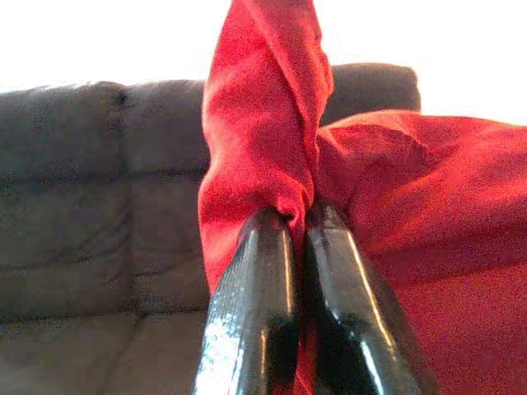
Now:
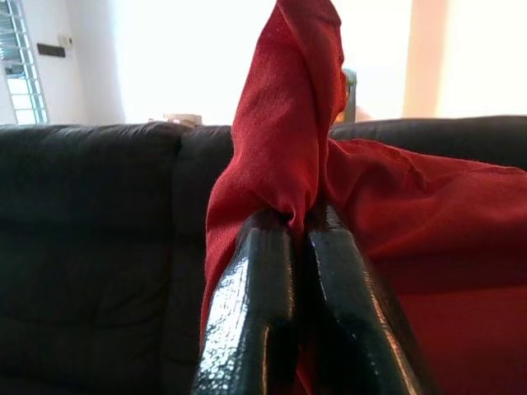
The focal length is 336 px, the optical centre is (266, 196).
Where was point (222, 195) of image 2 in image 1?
on the gripper
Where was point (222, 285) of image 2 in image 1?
on the gripper
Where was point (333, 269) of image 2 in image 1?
on the gripper
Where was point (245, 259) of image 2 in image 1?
on the gripper
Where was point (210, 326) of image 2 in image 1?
on the gripper
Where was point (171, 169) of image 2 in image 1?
[120, 116]
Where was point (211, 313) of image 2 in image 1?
on the gripper
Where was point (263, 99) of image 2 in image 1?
moved
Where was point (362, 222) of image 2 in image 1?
on the gripper
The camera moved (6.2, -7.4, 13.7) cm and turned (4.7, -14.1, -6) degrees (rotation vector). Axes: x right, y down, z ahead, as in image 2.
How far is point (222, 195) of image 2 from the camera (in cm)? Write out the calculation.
Same point in image 1: it moves with the camera, so can't triangulate
Depth: about 10.0 cm
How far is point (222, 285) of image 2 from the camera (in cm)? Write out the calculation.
Same point in image 1: it moves with the camera, so can't triangulate
Depth: about 6.2 cm
